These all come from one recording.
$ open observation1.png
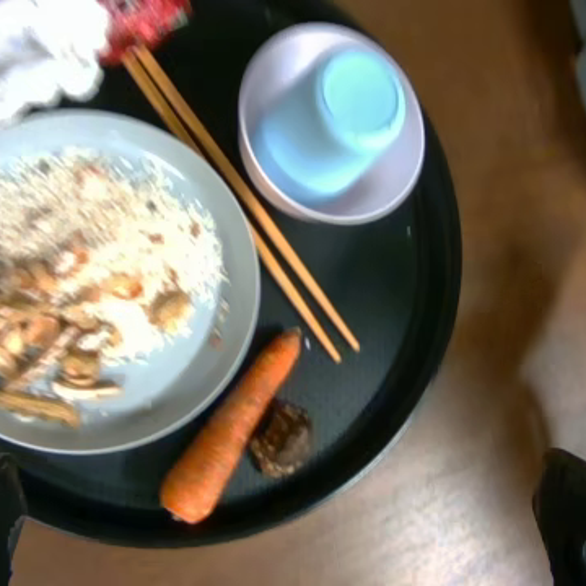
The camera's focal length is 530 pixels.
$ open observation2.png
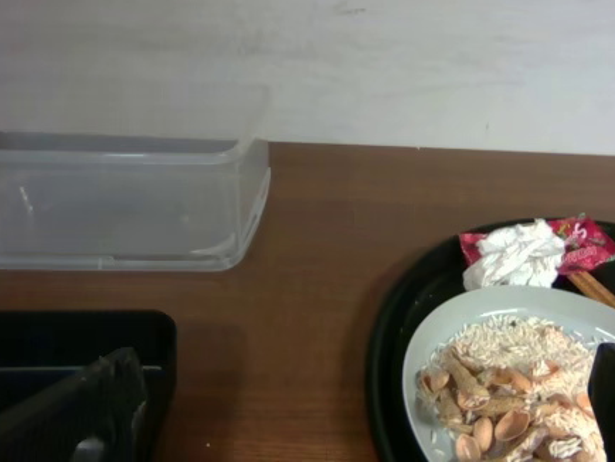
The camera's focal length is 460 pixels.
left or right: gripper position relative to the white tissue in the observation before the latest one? Right.
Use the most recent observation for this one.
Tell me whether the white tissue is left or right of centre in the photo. Right.
